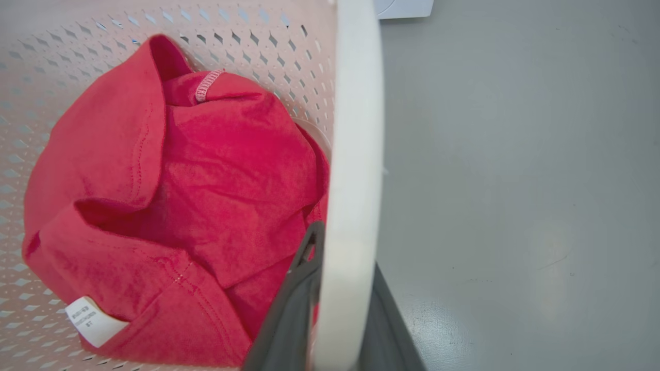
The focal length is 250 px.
Prompt: How far does the camera sit from point x=593, y=21 in centimetres? No need to be exact. Just the number.
Response: 37

Prompt: How far does the camera sit from point x=606, y=112 in centimetres? No need to be exact. Just the number.
Response: 33

Prompt: How far does the camera sit from point x=604, y=133 in centimetres? No need to be exact. Just the number.
Response: 32

Prompt: How far does the camera sit from point x=577, y=31 in centimetres? No need to be exact. Just the number.
Response: 37

Prompt: If I drew a straight line from point x=593, y=21 to point x=577, y=31, how long would it be in centimetres? No need to be exact. Just the number.
Response: 4

